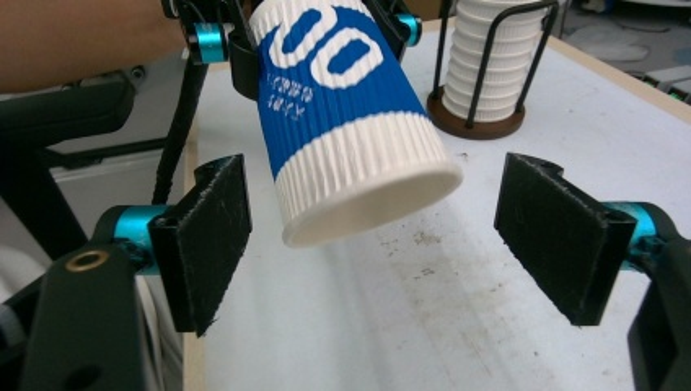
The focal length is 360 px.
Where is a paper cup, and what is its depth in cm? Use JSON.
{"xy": [364, 166], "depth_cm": 10.2}
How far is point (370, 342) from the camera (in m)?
0.226
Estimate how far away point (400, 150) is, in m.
0.104
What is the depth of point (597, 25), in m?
2.420
